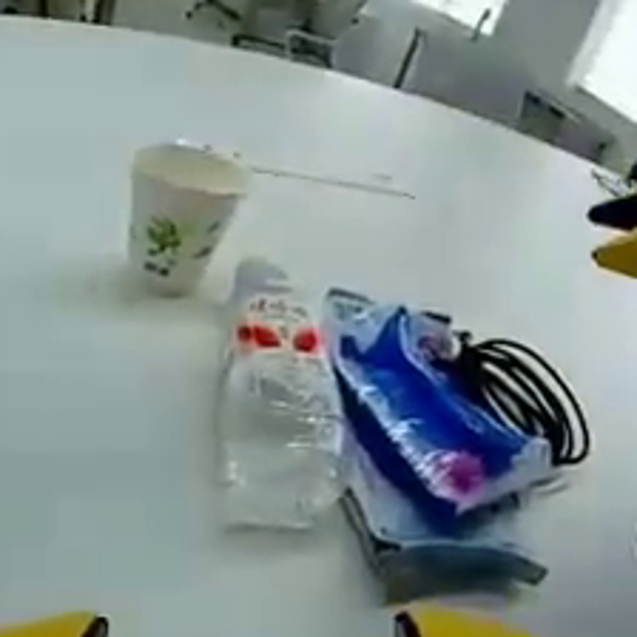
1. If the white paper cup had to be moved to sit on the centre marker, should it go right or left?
Right.
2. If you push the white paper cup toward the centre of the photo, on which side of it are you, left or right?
Left.
